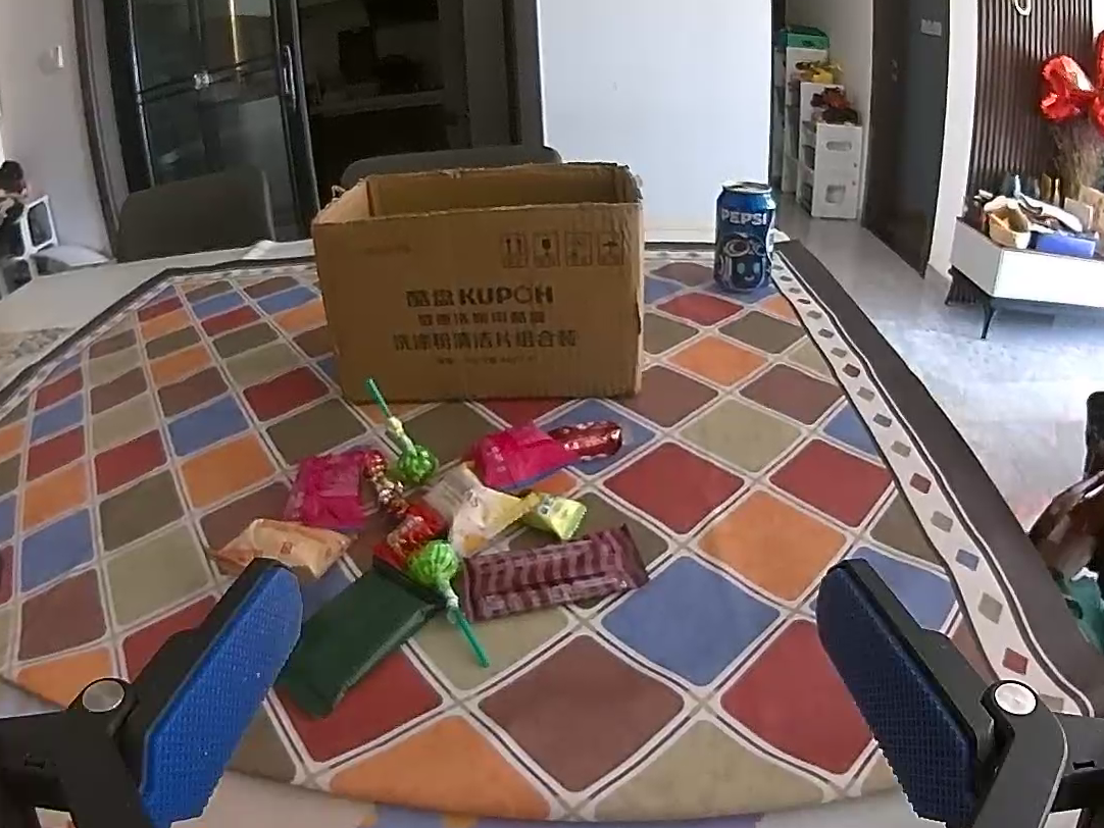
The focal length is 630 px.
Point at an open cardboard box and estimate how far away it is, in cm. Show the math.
Location: (484, 306)
Endpoints: (319, 285), (643, 280)
Size in pixels = √((643 - 319)² + (285 - 280)²) = 324 px
Physical size ≈ 22.9 cm
Depth = focal length × physical size / size in pixels = 630 × 22.9 / 324 = 44.5 cm
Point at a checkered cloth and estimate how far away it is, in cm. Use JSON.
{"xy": [162, 447], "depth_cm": 43.7}
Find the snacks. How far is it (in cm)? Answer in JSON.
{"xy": [447, 540], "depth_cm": 33.0}
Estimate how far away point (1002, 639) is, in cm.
24.2
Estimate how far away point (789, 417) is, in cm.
43.9
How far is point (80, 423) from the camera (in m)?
0.474
